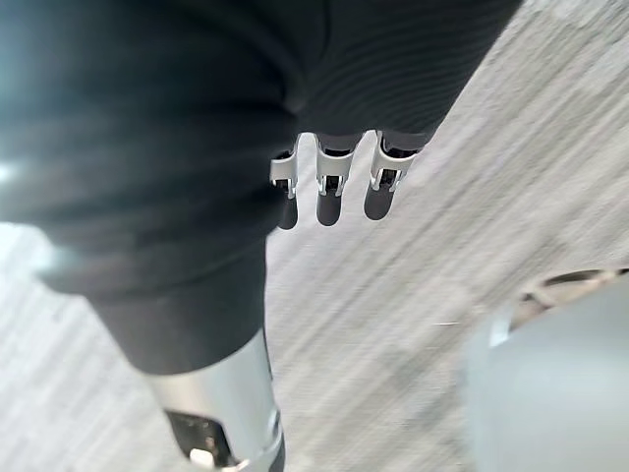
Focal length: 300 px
Input: Of point [570, 23] and point [343, 84], is the latter farther from the camera? Yes or no?
Output: No
Input: Length of the straight line joining point [183, 423] and point [65, 423] (centimeters)? Digits only.
Output: 115.8
Input: From where this photo was taken, how far away is point [65, 423] (centimeters)? Digits only.
Output: 86.0
Input: Point [252, 285] — depth (centimeters)? Digits only.
Output: 6.5
